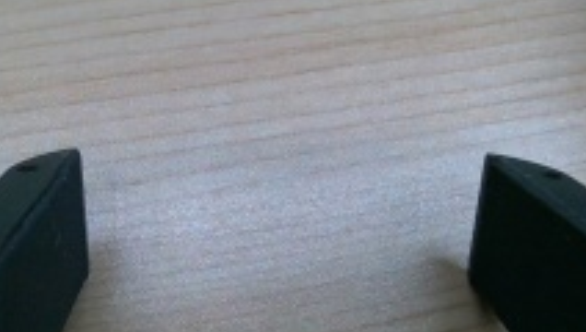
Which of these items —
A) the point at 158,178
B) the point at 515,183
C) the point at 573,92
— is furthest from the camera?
the point at 573,92

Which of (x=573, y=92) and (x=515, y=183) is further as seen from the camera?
(x=573, y=92)

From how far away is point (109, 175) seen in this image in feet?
0.374

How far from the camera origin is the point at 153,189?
114mm

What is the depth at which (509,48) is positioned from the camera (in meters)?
0.139

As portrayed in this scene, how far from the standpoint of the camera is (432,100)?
0.131 meters

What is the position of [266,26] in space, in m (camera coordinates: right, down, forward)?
(-0.006, -0.032, 0.135)

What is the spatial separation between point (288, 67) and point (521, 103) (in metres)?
0.049

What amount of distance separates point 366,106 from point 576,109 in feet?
0.145

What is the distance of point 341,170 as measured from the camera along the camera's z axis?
4.74 inches

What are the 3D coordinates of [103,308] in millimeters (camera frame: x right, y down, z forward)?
(-33, 25, 102)

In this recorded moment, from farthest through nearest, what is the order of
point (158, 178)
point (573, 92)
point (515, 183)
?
point (573, 92) → point (158, 178) → point (515, 183)

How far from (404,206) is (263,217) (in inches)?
1.07

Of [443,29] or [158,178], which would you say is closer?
[158,178]

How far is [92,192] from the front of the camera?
112mm

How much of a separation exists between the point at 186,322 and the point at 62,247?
0.105 feet

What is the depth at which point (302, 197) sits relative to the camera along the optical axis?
117mm

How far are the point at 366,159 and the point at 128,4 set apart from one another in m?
0.064

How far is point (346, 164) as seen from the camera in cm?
12.1

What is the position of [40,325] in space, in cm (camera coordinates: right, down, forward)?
(-3.1, 2.0, 7.2)

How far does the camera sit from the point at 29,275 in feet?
0.222

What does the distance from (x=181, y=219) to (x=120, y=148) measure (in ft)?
0.066

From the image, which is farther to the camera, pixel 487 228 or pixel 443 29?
pixel 443 29
